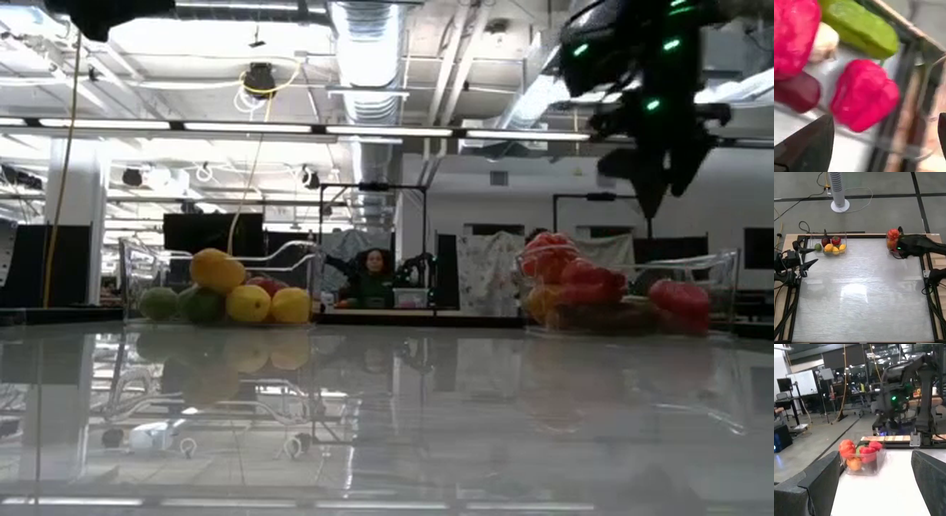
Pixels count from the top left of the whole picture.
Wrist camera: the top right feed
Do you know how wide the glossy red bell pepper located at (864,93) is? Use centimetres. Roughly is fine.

Roughly 7 centimetres

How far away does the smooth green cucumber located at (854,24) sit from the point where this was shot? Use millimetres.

Roughly 248 millimetres

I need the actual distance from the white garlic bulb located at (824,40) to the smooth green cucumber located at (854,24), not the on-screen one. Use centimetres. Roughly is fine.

Roughly 6 centimetres

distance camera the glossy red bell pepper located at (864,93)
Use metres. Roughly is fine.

Roughly 0.23 metres

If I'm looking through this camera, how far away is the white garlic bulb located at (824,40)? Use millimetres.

Roughly 208 millimetres

